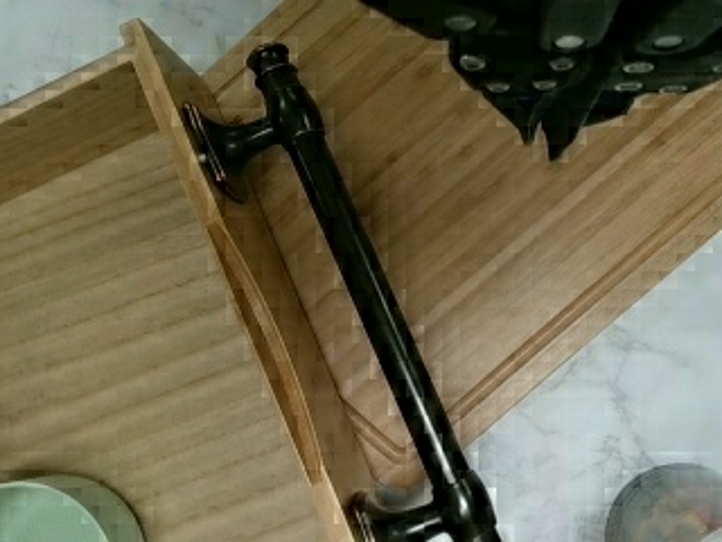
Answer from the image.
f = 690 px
[request] What's the range from the camera to the spot at pixel (639, 308), in mm? Roughly is fine.
[reply] The camera is separated from the spot at pixel (639, 308) by 430 mm.
[request] Is it the case that the spot at pixel (384, 310) lies farther from the camera than the spot at pixel (628, 181)?
[reply] no
[request] Need depth of the spot at pixel (592, 231) from the camera. Use mm. Roughly is fine.
[reply] The spot at pixel (592, 231) lies at roughly 424 mm from the camera.
[request] Roughly how far is the spot at pixel (639, 308) from the spot at pixel (492, 335) in the actual scene, in mm? Roughly is fine.
[reply] A string stretched from the spot at pixel (639, 308) to the spot at pixel (492, 335) would measure 95 mm.
[request] What's the camera's distance to the spot at pixel (492, 335), in mm? Roughly is fine.
[reply] Seen from the camera, the spot at pixel (492, 335) lies at a depth of 428 mm.
[request] What's the camera depth reading for the spot at pixel (12, 118), in mm? Roughly is fine.
[reply] From the lens, the spot at pixel (12, 118) is about 375 mm away.
